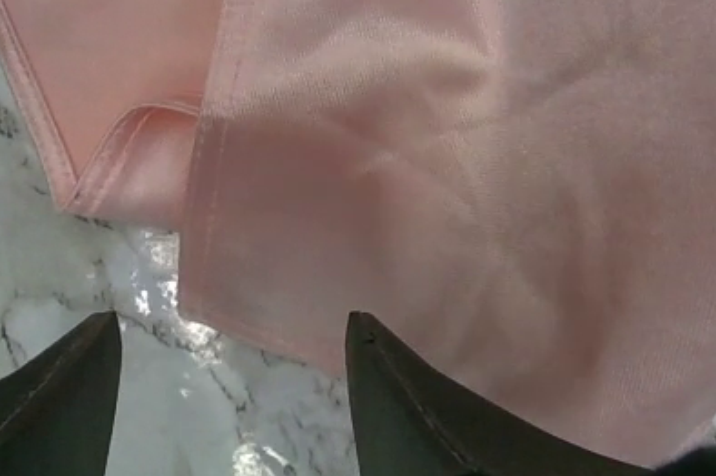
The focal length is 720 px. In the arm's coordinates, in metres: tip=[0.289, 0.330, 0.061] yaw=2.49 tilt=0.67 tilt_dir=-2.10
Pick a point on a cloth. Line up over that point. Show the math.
Cloth: at (469, 69)
Spot straight below the gripper: (251, 277)
Gap right in the image: about 0.054 m
Gap up in the image: about 0.053 m
Image right, in the arm's axes = (cos(yaw), sin(yaw)) = (cos(2.49), sin(2.49)) = (-0.795, 0.606)
Image up, in the arm's axes = (-sin(yaw), cos(yaw)) = (-0.606, -0.795)
Move = gap right * image right + gap up * image up = 0.054 * (-0.795, 0.606) + 0.053 * (-0.606, -0.795) = (-0.075, -0.009) m
Target = tip + move = (0.289, 0.330) + (-0.075, -0.009) = (0.214, 0.321) m
Distance to move = sqrt((-0.075)^2 + (-0.009)^2) = 0.076 m
Lined up already (within 0.02 m)? 0.076 >= 0.02, so no
